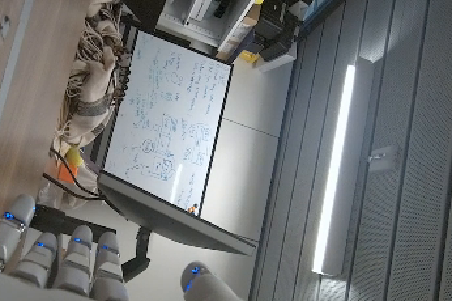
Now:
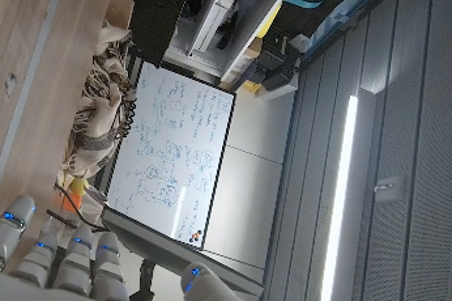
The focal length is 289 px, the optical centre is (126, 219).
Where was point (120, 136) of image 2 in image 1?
[115, 103]
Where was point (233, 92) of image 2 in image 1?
[230, 63]
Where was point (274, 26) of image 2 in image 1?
out of view
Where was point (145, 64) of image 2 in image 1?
[140, 34]
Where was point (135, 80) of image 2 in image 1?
[130, 50]
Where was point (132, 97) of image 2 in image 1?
[126, 62]
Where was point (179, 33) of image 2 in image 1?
[175, 0]
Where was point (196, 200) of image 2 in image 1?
[192, 174]
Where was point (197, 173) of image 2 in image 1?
[194, 147]
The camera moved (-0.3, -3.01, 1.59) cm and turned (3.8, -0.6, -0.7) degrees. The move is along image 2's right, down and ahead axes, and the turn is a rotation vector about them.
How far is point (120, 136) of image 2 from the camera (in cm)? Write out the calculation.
Match in image 1: (115, 103)
Lens distortion: small, but non-square pixels can throw off triangulation
Depth ≈ 76.3 cm
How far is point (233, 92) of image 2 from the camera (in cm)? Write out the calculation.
Match in image 1: (230, 63)
Lens distortion: small, but non-square pixels can throw off triangulation
Depth ≈ 232.8 cm
